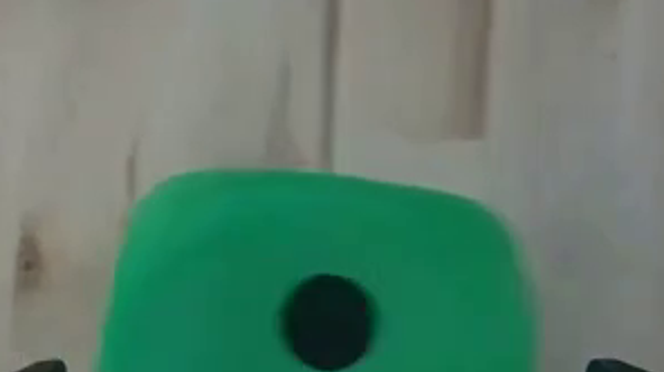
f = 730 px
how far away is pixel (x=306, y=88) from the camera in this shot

around 21.1 centimetres

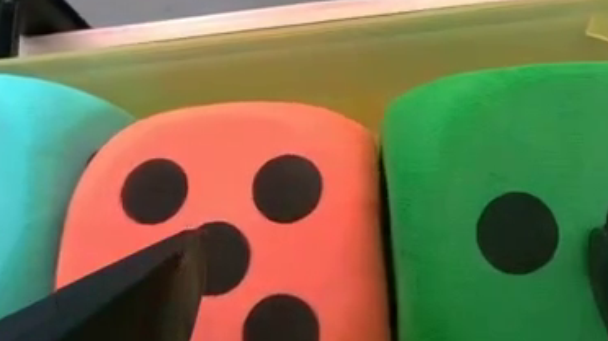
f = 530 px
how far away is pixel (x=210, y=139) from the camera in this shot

around 12.7 centimetres

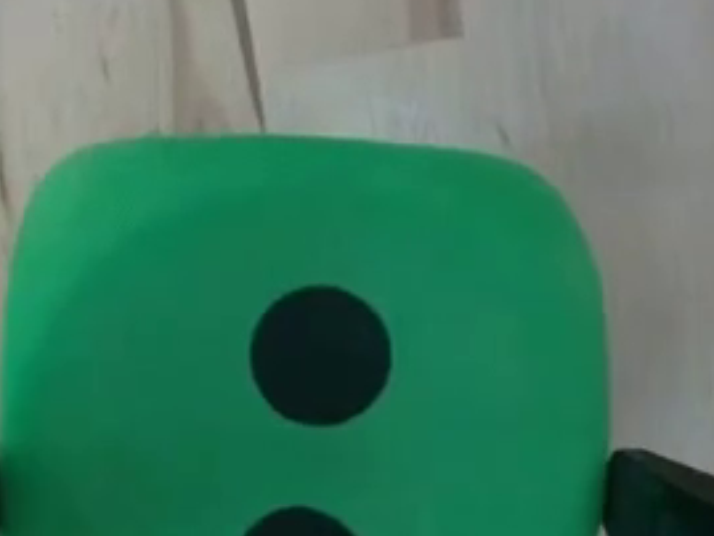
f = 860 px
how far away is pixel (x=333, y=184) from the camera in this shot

around 10.4 centimetres

